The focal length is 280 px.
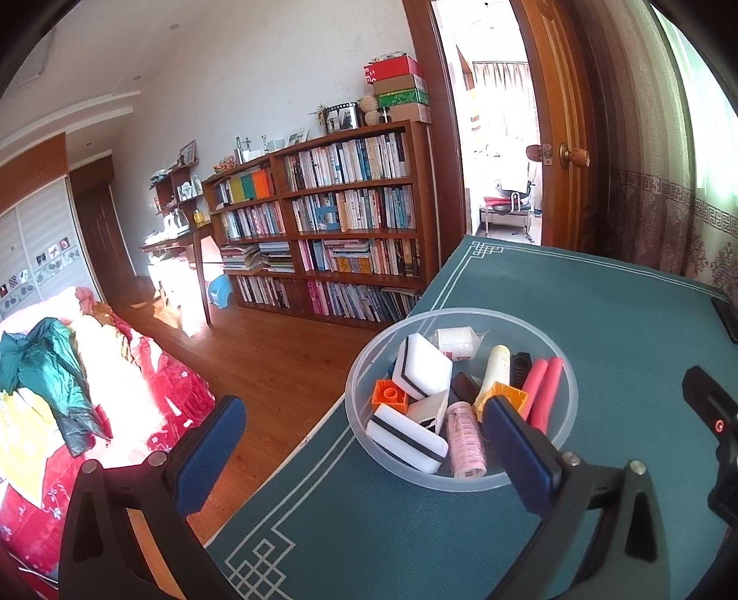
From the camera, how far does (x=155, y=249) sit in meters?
2.070

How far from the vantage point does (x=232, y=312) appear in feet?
7.059

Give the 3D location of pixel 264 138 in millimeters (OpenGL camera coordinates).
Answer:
(-639, 1148, -1495)

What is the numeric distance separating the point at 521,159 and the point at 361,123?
3.146m

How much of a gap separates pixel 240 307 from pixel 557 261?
2.238 m

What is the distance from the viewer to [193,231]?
1.811 m

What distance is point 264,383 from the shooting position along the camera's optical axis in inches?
54.06

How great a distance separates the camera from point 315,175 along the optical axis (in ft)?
4.448

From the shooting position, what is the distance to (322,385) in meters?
1.314

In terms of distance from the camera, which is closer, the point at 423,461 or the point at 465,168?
the point at 423,461

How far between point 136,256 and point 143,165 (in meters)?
1.734

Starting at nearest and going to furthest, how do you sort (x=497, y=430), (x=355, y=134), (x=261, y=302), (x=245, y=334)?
(x=497, y=430) < (x=355, y=134) < (x=245, y=334) < (x=261, y=302)

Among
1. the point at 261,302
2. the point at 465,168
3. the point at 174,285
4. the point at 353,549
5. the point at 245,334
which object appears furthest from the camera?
the point at 174,285

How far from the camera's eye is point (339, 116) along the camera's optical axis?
1.152 m

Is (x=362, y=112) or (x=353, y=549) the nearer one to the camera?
(x=353, y=549)

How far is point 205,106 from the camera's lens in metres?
1.557

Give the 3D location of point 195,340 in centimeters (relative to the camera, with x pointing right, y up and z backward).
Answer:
(-125.8, -19.0, -185.4)

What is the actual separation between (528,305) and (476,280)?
0.353 feet

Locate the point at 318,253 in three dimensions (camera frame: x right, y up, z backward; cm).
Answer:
(-26.3, 36.1, -161.3)

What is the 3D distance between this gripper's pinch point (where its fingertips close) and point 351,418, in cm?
11.4

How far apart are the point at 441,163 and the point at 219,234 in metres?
1.653

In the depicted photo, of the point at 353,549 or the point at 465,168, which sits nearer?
the point at 353,549

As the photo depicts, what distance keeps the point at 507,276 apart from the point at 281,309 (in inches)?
69.81

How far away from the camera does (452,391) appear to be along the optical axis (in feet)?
0.895

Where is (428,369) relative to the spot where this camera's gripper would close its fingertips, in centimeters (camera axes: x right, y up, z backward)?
(5.9, -1.4, -11.7)

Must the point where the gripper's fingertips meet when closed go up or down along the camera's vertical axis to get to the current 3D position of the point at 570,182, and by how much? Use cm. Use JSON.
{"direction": "up", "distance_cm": 40.1}

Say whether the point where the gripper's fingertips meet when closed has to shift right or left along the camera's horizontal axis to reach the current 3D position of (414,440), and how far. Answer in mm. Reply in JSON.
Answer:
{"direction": "right", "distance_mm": 36}
